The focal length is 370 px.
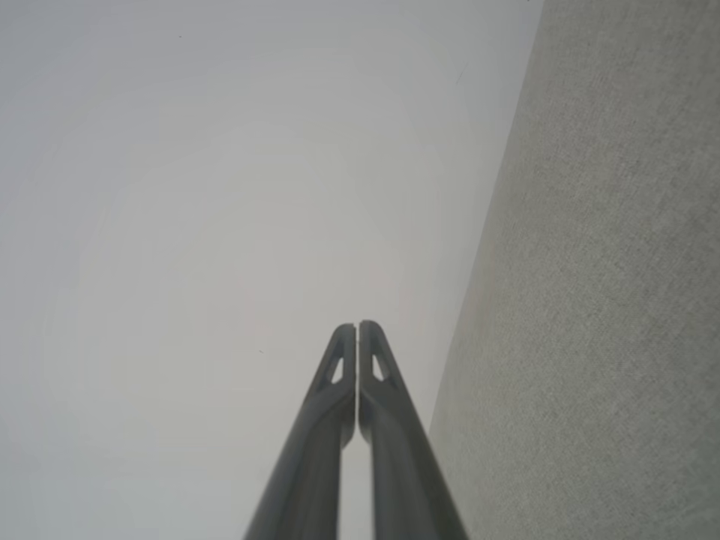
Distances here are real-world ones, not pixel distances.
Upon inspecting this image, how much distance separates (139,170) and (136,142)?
36mm

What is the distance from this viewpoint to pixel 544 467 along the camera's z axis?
0.243 m

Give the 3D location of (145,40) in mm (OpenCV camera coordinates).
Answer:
(-251, -269, 418)

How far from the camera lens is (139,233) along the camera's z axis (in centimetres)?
51.3

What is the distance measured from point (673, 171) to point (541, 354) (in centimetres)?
13.6

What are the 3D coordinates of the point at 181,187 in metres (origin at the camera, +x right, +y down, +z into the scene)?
(-0.240, -0.112, 0.490)

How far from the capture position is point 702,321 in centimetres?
14.0

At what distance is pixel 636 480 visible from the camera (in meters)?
0.169

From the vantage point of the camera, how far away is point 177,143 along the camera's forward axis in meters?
0.467

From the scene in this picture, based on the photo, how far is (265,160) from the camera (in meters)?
0.485

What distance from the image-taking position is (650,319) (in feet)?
0.536

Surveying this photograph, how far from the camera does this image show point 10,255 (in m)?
0.513

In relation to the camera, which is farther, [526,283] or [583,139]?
[526,283]

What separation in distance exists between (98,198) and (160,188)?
0.087 meters

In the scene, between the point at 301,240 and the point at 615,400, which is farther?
the point at 301,240

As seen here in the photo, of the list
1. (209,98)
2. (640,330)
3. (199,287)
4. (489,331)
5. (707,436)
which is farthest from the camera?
(199,287)

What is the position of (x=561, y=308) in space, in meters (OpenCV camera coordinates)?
(0.124, 0.024, 0.230)

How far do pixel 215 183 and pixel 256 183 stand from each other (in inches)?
2.12

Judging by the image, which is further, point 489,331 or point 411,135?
point 411,135

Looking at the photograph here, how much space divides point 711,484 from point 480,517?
0.272m

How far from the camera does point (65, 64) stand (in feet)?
1.366

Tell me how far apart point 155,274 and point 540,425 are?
523mm

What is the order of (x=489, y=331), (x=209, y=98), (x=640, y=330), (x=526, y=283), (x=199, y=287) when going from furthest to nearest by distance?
(x=199, y=287), (x=209, y=98), (x=489, y=331), (x=526, y=283), (x=640, y=330)
